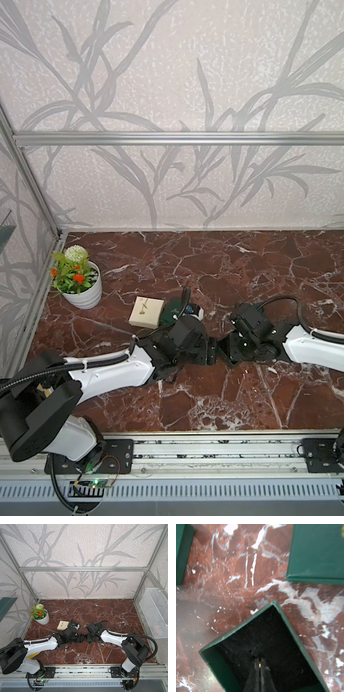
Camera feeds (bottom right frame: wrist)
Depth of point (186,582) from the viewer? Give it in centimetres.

It's 14.2 cm away.

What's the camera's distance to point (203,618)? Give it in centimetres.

Close to 14.0 cm.

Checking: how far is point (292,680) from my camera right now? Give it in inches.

4.4 in.

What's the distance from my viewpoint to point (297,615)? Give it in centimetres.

10.3 cm, roughly.

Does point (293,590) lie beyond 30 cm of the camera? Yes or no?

No

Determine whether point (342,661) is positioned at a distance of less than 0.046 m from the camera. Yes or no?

No

